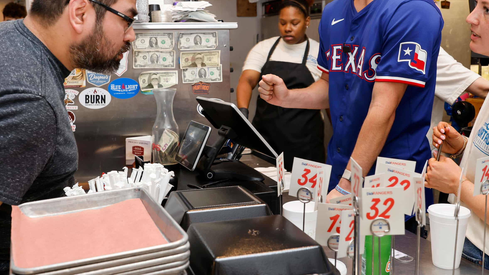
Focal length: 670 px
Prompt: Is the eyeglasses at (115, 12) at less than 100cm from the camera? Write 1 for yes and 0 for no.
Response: 0

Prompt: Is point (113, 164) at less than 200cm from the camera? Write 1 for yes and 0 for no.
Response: 0

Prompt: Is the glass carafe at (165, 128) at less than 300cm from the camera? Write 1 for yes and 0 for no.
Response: 1

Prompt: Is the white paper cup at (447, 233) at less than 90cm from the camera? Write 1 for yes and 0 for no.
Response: 0

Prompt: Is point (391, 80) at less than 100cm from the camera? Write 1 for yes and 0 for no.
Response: 0

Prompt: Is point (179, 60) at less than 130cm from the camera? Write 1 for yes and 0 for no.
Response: 0

